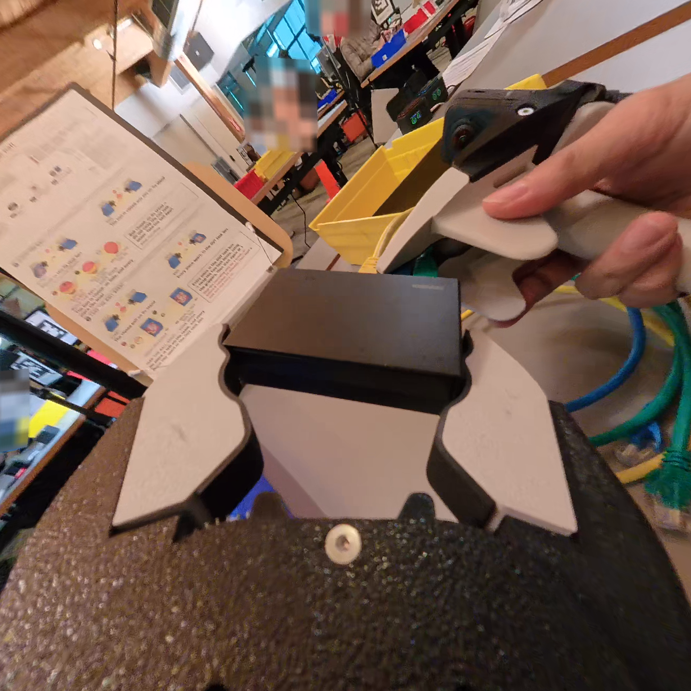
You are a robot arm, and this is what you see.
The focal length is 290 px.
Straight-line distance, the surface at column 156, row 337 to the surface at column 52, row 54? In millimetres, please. 5892
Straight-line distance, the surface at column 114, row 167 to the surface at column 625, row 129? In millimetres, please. 628
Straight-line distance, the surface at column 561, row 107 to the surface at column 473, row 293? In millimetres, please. 87
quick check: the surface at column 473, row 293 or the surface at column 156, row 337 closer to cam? surface at column 473, row 293
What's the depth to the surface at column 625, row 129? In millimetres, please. 110
